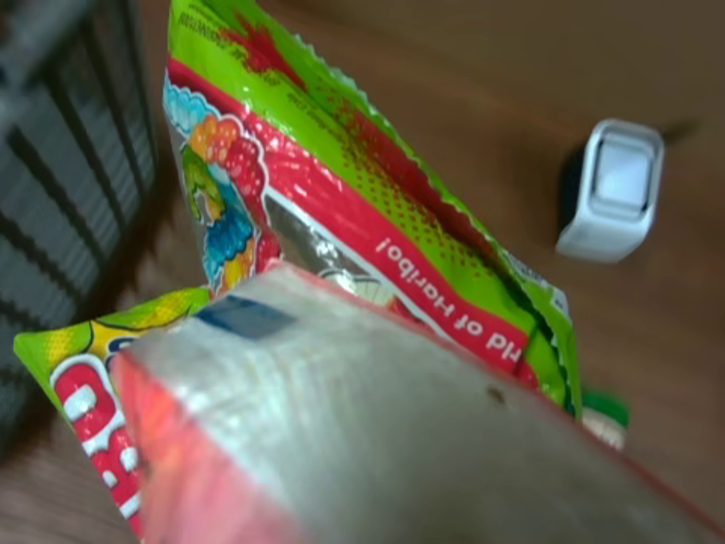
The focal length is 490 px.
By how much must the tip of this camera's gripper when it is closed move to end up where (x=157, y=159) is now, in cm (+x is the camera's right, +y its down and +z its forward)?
(-19.0, -13.7, 36.1)

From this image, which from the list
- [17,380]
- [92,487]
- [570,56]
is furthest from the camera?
[570,56]

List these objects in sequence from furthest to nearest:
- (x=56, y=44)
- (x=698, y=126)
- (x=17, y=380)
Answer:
(x=698, y=126)
(x=17, y=380)
(x=56, y=44)

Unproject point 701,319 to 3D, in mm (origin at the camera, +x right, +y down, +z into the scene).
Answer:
(403, 57, 565)

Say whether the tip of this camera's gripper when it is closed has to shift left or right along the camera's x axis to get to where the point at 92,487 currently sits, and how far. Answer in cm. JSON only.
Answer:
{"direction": "left", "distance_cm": 22.4}

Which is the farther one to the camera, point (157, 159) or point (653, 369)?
point (653, 369)

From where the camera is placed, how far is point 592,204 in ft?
1.675

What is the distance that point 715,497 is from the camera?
49.3 centimetres

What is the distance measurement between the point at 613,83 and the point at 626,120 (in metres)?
0.066

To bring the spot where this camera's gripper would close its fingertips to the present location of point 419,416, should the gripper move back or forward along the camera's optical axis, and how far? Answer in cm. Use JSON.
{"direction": "back", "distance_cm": 1.9}

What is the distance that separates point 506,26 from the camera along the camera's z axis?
1.777 ft

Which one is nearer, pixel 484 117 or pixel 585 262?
pixel 585 262

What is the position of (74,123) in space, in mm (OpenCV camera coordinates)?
(-174, -90, 301)

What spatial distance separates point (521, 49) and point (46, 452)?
0.625 meters

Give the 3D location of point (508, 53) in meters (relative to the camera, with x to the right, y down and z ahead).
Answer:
(0.173, -0.259, 0.575)

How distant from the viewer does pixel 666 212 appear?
60.9 cm

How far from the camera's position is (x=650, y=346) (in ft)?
1.771

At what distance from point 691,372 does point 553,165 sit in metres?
0.287

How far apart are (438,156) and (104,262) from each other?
369mm

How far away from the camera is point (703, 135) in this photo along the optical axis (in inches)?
23.63

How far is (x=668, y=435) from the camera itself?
50.8 centimetres

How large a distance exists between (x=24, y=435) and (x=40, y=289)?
0.503 feet

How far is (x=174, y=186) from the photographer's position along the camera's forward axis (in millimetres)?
507

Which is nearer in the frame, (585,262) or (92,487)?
(92,487)

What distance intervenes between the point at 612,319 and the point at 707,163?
28.9 centimetres

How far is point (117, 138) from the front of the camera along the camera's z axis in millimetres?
363

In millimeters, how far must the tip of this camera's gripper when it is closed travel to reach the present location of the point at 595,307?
521
